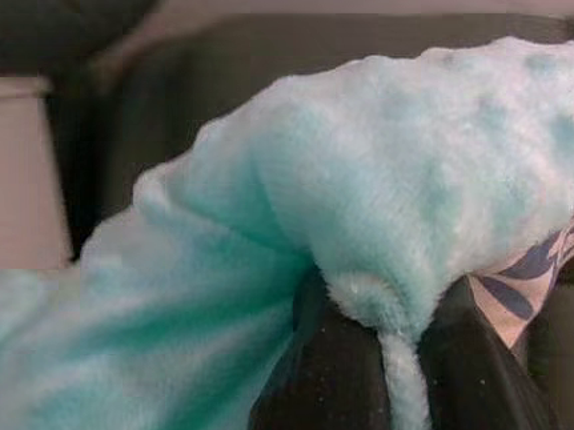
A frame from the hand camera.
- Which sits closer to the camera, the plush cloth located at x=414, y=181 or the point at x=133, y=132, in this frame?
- the plush cloth located at x=414, y=181
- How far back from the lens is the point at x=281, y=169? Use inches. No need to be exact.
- roughly 3 in
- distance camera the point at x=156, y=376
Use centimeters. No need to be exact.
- roughly 9 cm
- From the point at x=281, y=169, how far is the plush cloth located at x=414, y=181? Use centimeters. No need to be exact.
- roughly 2 cm
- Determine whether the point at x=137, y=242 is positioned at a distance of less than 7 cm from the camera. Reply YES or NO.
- NO
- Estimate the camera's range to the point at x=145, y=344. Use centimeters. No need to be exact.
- roughly 10 cm
